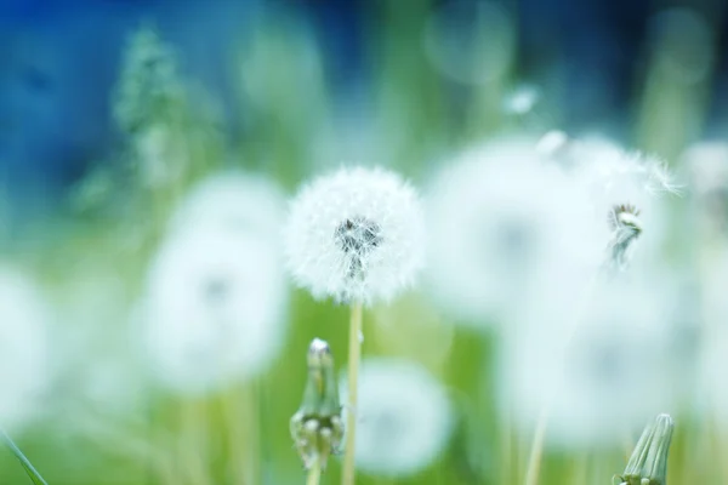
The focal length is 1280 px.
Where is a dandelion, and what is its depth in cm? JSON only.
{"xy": [356, 250], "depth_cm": 37.8}
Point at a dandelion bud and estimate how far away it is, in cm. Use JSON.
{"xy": [318, 409], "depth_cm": 35.4}
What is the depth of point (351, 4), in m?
0.414
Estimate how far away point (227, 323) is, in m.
0.412
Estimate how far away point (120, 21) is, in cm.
41.2
